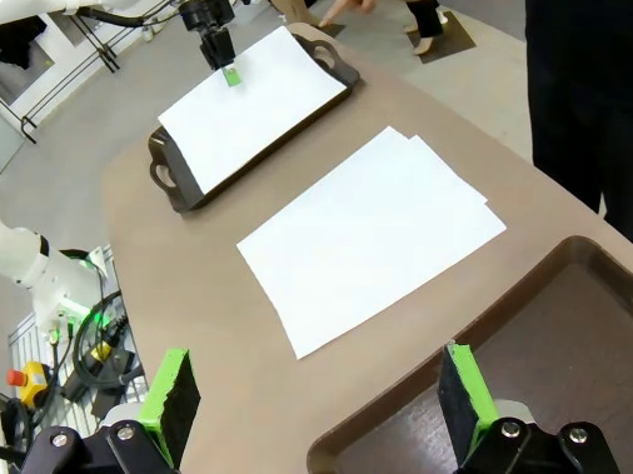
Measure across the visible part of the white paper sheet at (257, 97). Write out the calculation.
Actual span ≈ 31.4 cm
Endpoints: (183, 154), (310, 57)
Span in pixels = √((310 - 183)² + (154 - 57)²) = 160 px
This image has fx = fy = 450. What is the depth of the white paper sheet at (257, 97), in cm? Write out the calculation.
Distance from the camera = focal length × actual span / span in pixels = 450 × 31.4 / 160 = 88.3 cm
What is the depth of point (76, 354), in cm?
82.7
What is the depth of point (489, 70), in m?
1.884
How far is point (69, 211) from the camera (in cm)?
280.1
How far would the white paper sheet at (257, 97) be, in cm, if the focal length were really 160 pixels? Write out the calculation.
Distance from the camera = focal length × actual span / span in pixels = 160 × 31.4 / 160 = 31.4 cm
